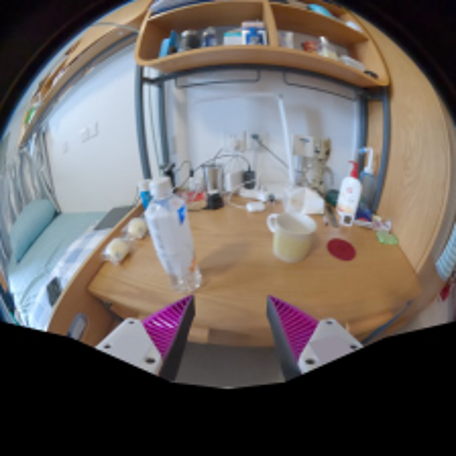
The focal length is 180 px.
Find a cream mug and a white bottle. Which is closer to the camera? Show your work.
Cream mug: pixel (292, 237), depth ≈ 32.4 cm
White bottle: pixel (167, 216), depth ≈ 22.4 cm
Comparison: 22.4 < 32.4
Closer to the camera: white bottle
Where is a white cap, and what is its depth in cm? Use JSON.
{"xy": [159, 188], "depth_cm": 21.6}
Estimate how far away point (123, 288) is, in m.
0.305
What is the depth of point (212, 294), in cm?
30.5
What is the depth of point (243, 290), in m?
0.310
